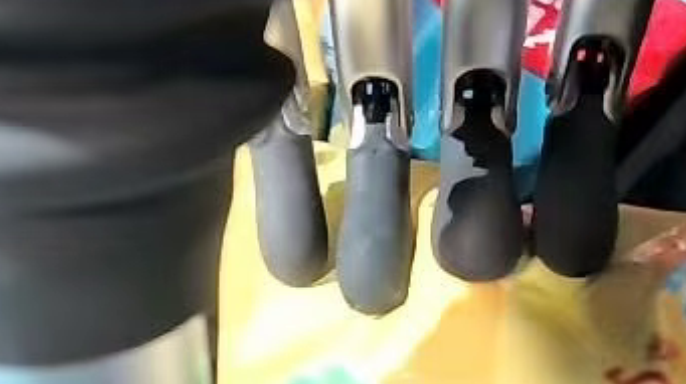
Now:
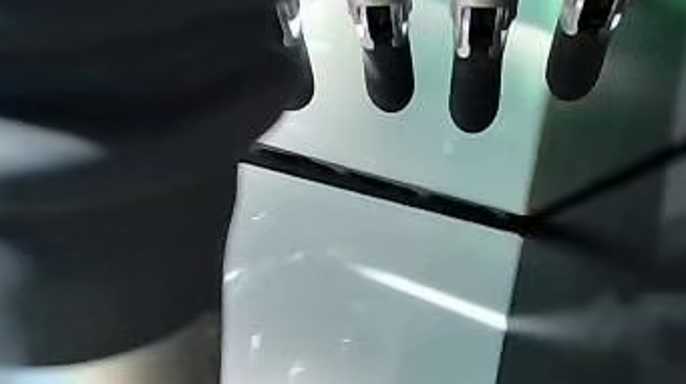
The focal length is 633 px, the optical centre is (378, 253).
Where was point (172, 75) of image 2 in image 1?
on the gripper
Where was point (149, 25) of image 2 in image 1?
on the gripper
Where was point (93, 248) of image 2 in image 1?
on the gripper
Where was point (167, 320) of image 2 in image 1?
on the gripper
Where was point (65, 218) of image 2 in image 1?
on the gripper
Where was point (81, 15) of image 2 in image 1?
on the gripper
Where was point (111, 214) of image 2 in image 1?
on the gripper
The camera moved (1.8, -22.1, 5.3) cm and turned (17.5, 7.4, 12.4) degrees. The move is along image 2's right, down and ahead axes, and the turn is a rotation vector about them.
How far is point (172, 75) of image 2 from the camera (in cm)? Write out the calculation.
Same point in image 1: it moves with the camera, so can't triangulate
Estimated depth ≈ 5.6 cm
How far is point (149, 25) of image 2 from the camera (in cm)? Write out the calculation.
Same point in image 1: it moves with the camera, so can't triangulate
Estimated depth ≈ 5.1 cm
